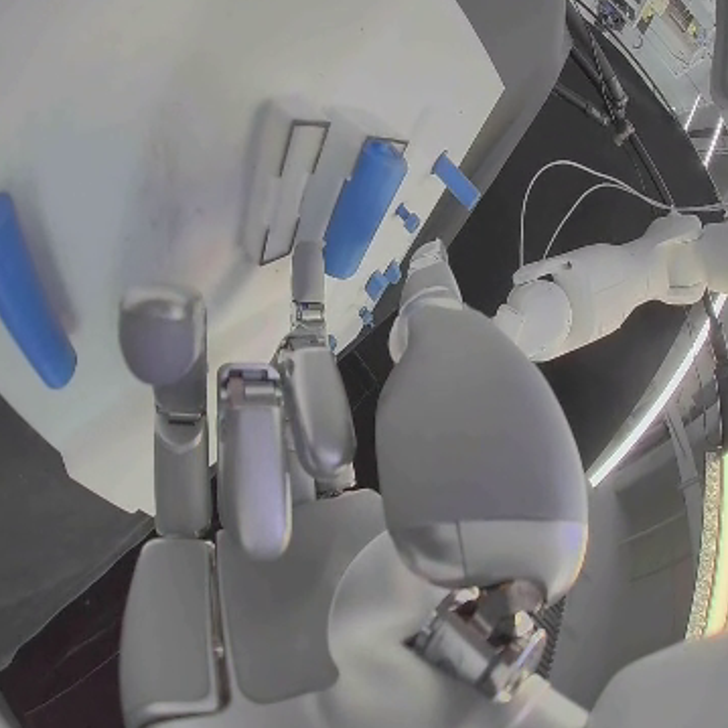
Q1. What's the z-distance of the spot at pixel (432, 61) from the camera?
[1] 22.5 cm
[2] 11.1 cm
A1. 2

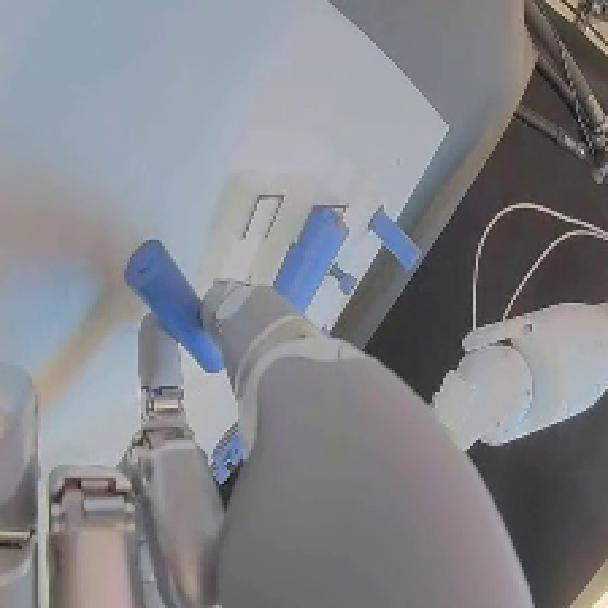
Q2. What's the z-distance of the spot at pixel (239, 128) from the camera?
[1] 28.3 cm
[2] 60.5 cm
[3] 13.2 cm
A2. 3

